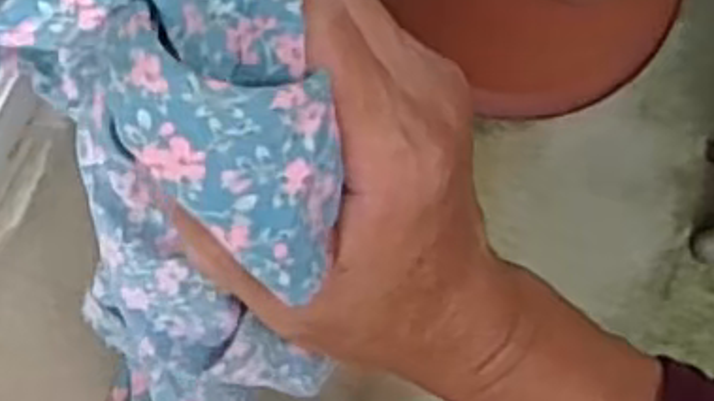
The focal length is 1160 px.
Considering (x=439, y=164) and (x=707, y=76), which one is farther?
(x=707, y=76)

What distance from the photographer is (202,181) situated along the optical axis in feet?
0.82

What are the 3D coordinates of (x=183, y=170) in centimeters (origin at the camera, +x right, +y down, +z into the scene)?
(-3.7, -0.6, 24.7)

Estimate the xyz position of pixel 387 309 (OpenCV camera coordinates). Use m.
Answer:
(0.008, 0.028, 0.300)

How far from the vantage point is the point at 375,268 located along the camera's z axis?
29.2 cm

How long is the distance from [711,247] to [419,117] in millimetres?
988

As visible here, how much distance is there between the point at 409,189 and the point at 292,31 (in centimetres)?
4.9

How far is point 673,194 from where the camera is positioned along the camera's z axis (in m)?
1.27

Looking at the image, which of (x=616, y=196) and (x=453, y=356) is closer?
(x=453, y=356)

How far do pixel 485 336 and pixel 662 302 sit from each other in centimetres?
100.3

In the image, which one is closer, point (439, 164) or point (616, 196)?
point (439, 164)

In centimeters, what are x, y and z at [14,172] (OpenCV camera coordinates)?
(-10.4, -0.8, 35.4)

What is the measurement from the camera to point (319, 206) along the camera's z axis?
266mm

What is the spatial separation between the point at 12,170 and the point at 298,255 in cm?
13.0

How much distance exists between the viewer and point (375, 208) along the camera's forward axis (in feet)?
0.93

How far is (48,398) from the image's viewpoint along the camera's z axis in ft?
1.18

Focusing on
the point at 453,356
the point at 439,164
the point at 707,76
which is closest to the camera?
the point at 439,164

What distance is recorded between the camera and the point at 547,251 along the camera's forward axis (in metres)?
1.26

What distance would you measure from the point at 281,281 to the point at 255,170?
0.03 metres

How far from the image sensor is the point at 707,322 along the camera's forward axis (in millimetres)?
1279

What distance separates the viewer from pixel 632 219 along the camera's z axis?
1271mm

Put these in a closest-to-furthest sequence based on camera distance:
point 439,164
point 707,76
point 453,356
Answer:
point 439,164 < point 453,356 < point 707,76

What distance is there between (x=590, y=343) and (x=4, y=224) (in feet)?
0.60
